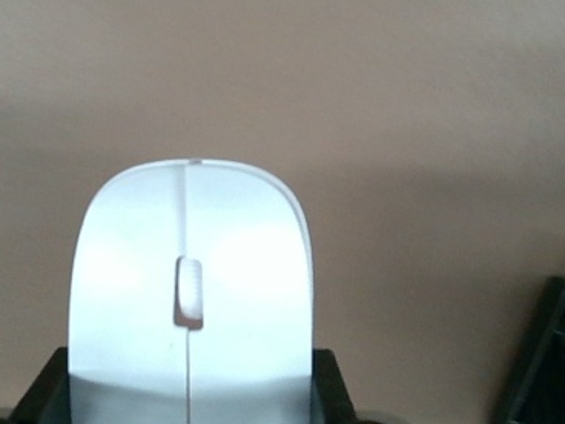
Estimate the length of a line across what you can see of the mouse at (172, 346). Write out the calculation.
Real span ≈ 5.5 cm
Edge pixels: (69, 346), (310, 346)
Apparent span = 310 − 69 = 241 px
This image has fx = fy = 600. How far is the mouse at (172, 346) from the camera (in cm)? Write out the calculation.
Depth = focal length × real span ÷ apparent span = 600 × 5.5 ÷ 241 = 13.7 cm
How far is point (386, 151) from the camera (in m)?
0.26
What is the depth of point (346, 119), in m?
0.26
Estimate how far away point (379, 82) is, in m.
0.26
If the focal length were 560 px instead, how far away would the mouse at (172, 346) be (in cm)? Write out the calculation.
Depth = focal length × real span ÷ apparent span = 560 × 5.5 ÷ 241 = 12.8 cm
